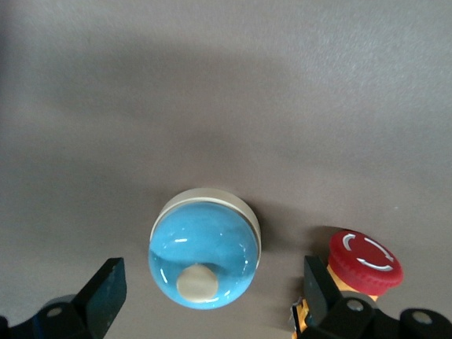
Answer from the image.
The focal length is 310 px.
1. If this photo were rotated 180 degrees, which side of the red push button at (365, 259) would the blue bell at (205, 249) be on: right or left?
right
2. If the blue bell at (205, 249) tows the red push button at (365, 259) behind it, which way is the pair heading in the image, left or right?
left
